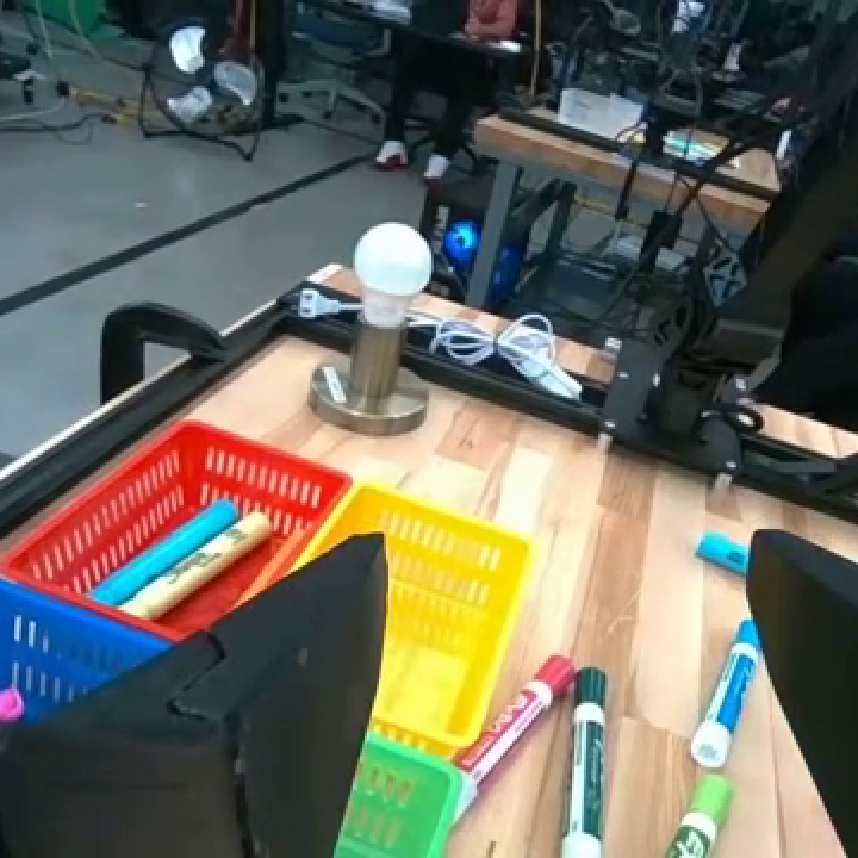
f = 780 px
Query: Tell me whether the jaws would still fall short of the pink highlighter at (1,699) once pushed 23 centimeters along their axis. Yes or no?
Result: No.
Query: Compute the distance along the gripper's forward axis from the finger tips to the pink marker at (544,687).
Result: About 24.9 centimeters.
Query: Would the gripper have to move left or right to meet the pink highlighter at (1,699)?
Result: Left.
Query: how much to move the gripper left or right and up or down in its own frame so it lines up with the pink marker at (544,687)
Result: 1.0 centimeters to the right; 21.4 centimeters down.
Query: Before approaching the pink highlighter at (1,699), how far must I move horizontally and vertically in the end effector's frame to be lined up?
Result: 23.1 centimeters to the left; 16.7 centimeters down.
